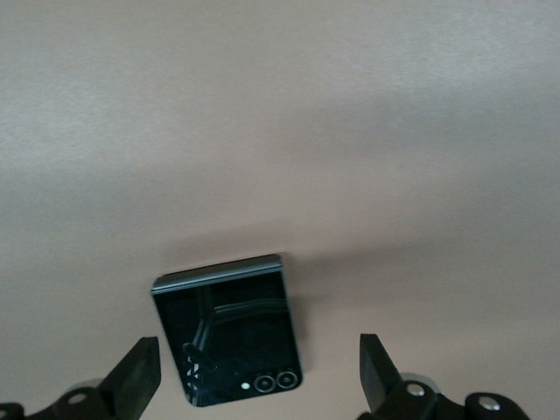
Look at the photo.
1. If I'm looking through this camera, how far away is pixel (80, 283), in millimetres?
Measured from the camera, pixel (80, 283) is 191 millimetres away.
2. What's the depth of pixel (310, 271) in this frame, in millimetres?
The range from the camera to pixel (310, 271) is 198 millimetres.
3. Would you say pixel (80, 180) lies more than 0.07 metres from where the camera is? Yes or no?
Yes.
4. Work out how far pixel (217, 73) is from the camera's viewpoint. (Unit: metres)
Pixel (217, 73) lies at roughly 0.17 metres from the camera.
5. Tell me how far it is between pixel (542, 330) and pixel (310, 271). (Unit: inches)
The estimated distance from pixel (310, 271) to pixel (542, 330) is 6 inches.
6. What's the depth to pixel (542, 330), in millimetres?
Measured from the camera, pixel (542, 330) is 217 millimetres away.
